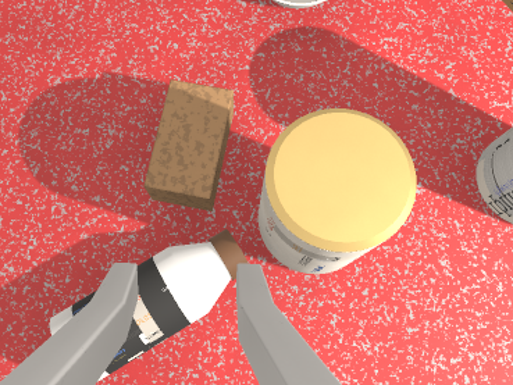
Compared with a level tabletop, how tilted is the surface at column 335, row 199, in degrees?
0 degrees

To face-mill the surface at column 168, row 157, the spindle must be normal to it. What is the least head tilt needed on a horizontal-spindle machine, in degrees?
90 degrees

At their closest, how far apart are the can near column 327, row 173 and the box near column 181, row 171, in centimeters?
3.1 cm

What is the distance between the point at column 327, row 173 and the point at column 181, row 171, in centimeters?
10.9 cm

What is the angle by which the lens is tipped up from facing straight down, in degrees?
14 degrees

